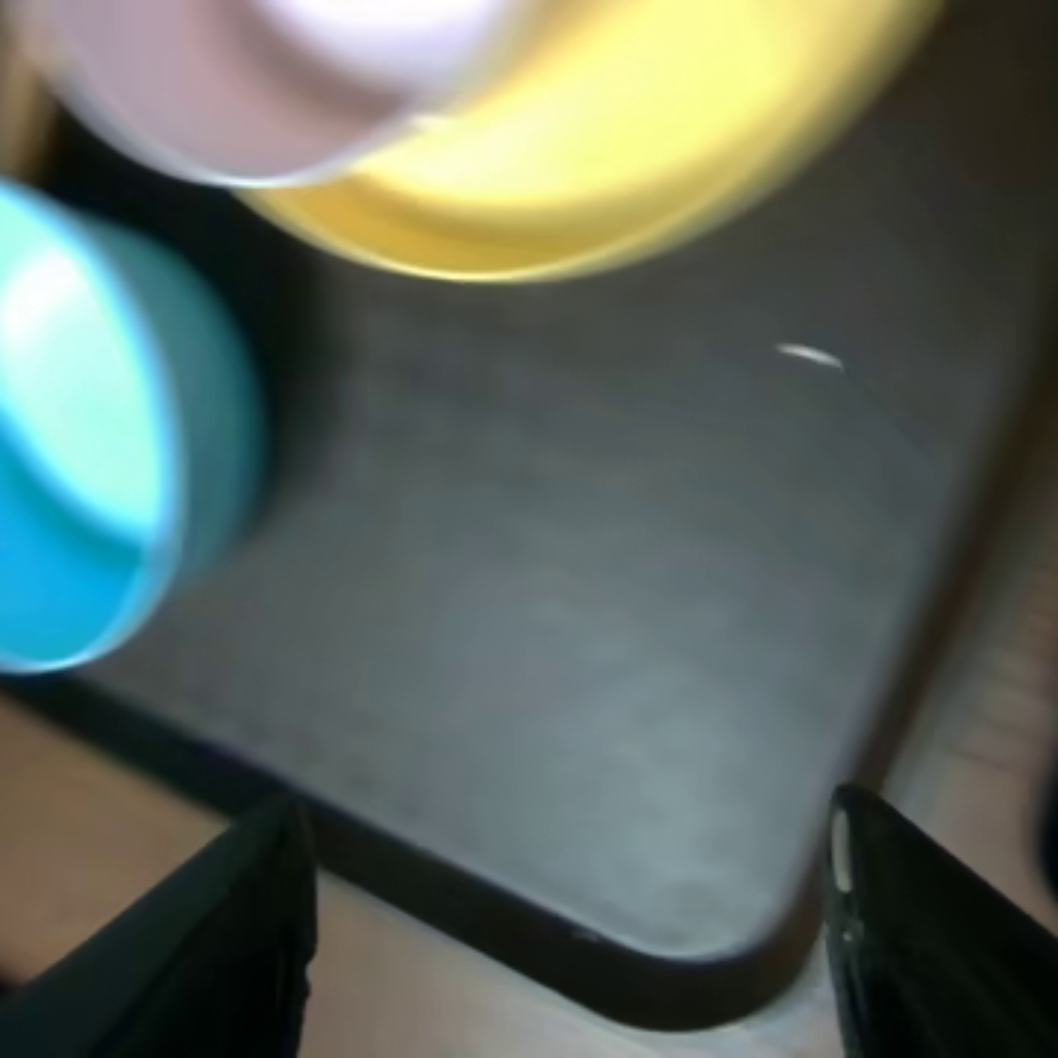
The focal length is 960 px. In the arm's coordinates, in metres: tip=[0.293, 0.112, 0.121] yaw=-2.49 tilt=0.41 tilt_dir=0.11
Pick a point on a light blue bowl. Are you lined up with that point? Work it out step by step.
Light blue bowl: pixel (24, 415)
Going straight down, the gripper lands at: (760, 560)
Gap right in the picture ≈ -0.215 m
Gap up in the picture ≈ 0.025 m
Picture right, in the arm's axes = (cos(yaw), sin(yaw)) = (cos(-2.49), sin(-2.49)) = (-0.795, -0.606)
Picture up, in the arm's axes = (-sin(yaw), cos(yaw)) = (0.606, -0.795)
Move = gap right * picture right + gap up * picture up = -0.215 * (-0.795, -0.606) + 0.025 * (0.606, -0.795) = (0.186, 0.110) m
New position = tip + move = (0.293, 0.112) + (0.186, 0.110) = (0.479, 0.222) m
Length of the move = sqrt(0.186^2 + 0.110^2) = 0.216 m
Lined up (within 0.02 m)? 0.216 >= 0.02, so no
